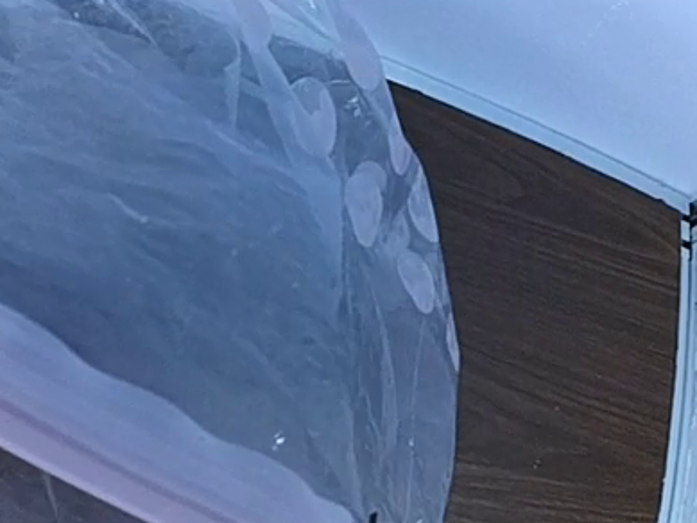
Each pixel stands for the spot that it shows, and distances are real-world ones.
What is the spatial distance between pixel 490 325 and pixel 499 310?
0.045 ft

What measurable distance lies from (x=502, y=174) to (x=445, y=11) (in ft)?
0.44

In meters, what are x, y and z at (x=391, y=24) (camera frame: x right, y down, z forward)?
(0.034, -0.188, 0.456)

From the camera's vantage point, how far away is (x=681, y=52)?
38.9 cm

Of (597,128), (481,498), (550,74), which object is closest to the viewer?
(481,498)

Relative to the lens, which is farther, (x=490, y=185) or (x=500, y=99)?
(x=500, y=99)

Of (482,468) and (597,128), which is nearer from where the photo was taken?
(482,468)

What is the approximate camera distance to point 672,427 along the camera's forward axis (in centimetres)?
41.3

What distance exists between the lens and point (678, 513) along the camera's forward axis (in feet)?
1.26

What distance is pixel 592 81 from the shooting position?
0.44 m

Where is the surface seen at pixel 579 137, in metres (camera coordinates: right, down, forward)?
(0.202, -0.108, 0.498)

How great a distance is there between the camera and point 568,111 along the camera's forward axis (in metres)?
0.48

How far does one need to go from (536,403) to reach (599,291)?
0.356 feet

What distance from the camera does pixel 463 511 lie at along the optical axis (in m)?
0.35

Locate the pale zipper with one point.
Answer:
(83,414)

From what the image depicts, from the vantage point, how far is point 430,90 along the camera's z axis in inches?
18.79

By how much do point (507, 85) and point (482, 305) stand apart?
191 millimetres

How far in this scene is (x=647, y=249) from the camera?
1.532 feet
